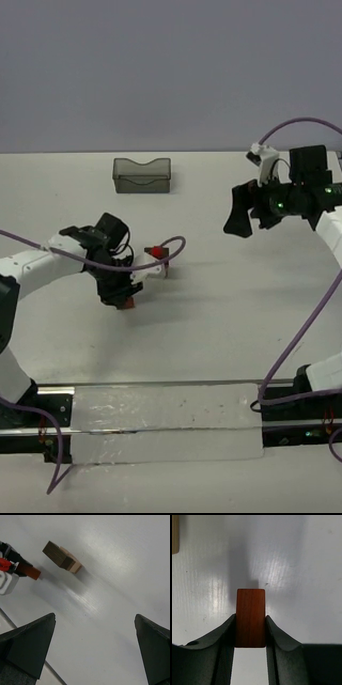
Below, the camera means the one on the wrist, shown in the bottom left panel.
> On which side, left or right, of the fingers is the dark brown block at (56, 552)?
left
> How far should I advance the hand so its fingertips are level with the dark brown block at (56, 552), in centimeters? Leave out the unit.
18.7
